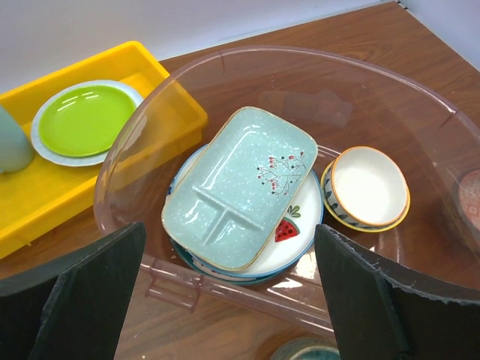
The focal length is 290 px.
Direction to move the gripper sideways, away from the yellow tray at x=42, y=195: right.
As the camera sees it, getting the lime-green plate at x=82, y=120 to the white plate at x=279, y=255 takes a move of 30.9 cm right, 19.4 cm down and 10.3 cm back.
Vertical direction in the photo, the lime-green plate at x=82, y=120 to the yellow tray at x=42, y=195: down.
